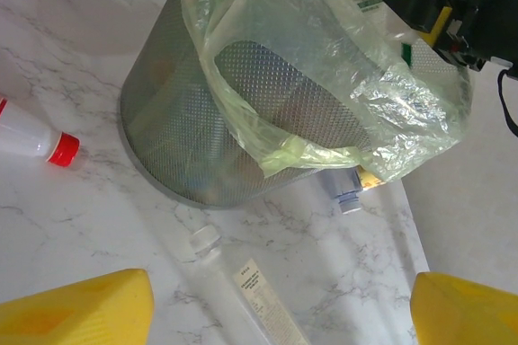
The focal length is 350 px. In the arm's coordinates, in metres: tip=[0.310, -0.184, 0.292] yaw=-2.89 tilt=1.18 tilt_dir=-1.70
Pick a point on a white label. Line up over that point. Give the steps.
White label: pixel (256, 290)
Spot straight below the gripper: (53, 343)
Error right in the picture ≈ 0.158 m
Error up in the picture ≈ 0.056 m
Picture right, in the arm's axes = (cos(yaw), sin(yaw)) = (cos(-2.89), sin(-2.89)) = (-0.969, -0.249)
Picture up, in the arm's axes = (-sin(yaw), cos(yaw)) = (0.249, -0.969)
Move = error right × picture right + error up × picture up = 0.158 × (-0.969, -0.249) + 0.056 × (0.249, -0.969) = (-0.139, -0.094) m
New position = tip + move = (0.310, -0.184) + (-0.139, -0.094) = (0.171, -0.278) m
Distance to move = √((-0.139)² + (-0.094)²) = 0.168 m
Lined up to begin with (within 0.02 m)? 0.168 ≥ 0.02, so no
